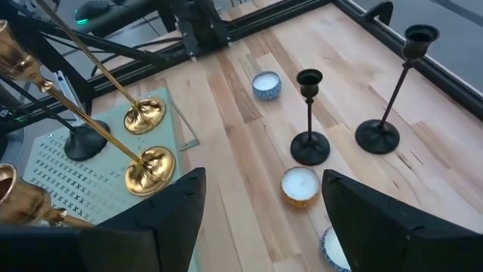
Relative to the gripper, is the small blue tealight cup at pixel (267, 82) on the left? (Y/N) N.
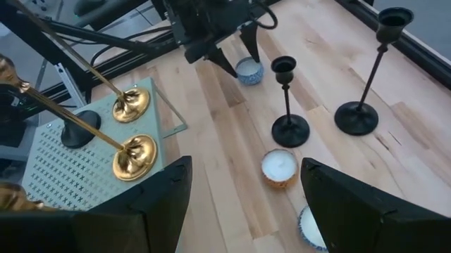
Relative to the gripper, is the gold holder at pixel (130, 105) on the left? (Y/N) Y.
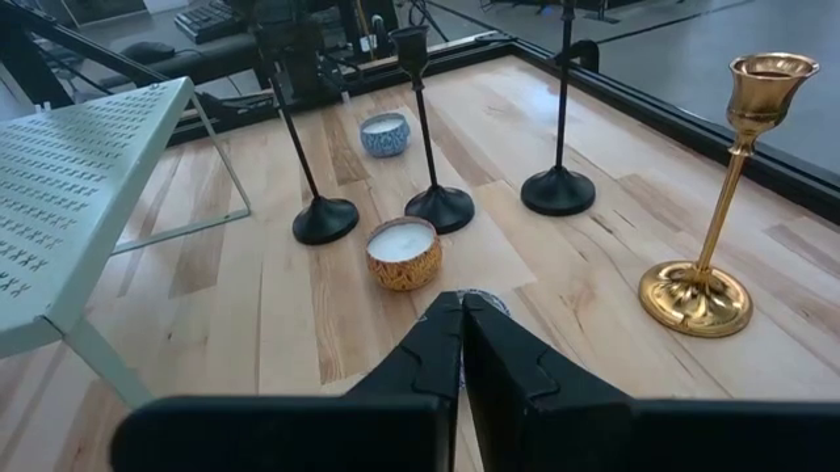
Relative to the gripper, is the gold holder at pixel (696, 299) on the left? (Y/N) N.
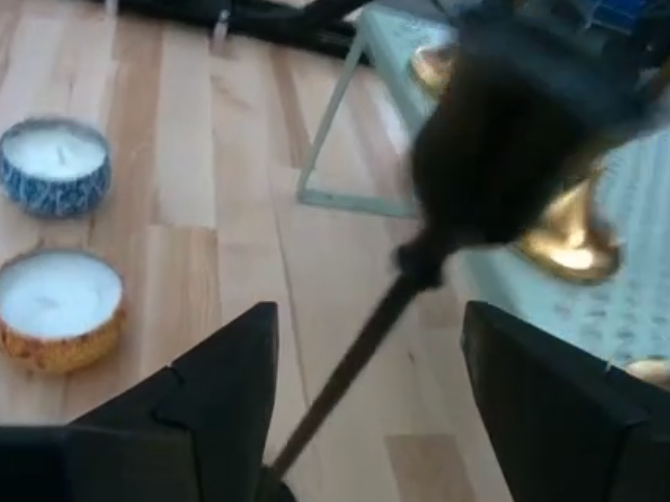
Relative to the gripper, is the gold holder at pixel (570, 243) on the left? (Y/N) N.
